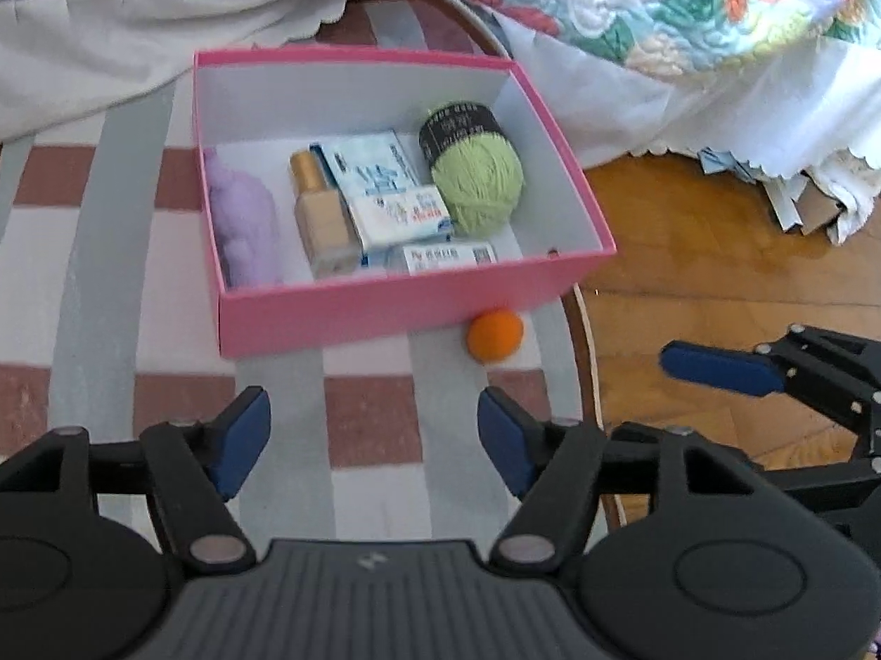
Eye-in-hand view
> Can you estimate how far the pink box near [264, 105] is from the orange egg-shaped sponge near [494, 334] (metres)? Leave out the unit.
0.261
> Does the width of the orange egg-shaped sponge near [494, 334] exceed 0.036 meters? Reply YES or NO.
YES
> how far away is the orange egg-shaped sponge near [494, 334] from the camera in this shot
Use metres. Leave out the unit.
0.390
